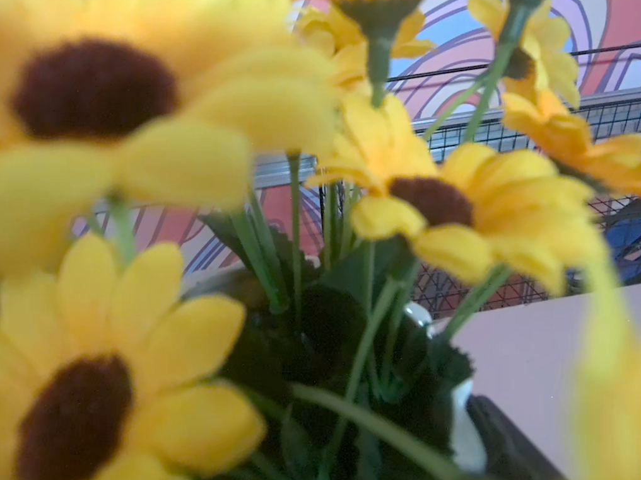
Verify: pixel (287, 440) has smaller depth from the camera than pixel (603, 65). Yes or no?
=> Yes
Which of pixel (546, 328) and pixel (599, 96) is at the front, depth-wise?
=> pixel (546, 328)
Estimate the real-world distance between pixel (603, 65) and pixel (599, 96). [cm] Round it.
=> 4
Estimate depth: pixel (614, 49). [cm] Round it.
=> 42
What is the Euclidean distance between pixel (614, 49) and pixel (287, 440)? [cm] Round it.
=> 48
